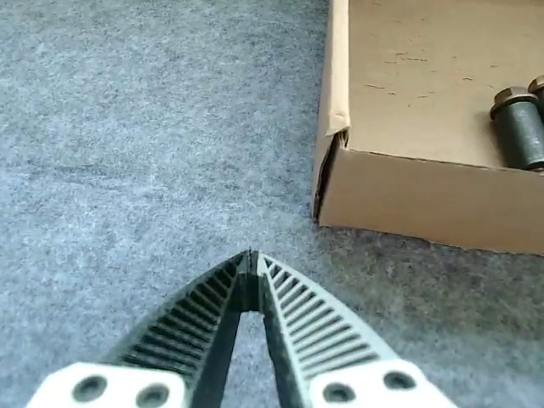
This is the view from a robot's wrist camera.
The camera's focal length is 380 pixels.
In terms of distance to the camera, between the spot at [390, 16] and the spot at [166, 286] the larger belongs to the spot at [390, 16].
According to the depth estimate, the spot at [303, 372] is 7.9 centimeters from the camera.
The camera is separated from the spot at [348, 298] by 15.1 centimeters.
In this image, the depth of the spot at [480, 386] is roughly 13.7 centimeters.
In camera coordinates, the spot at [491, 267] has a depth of 15.7 centimeters.
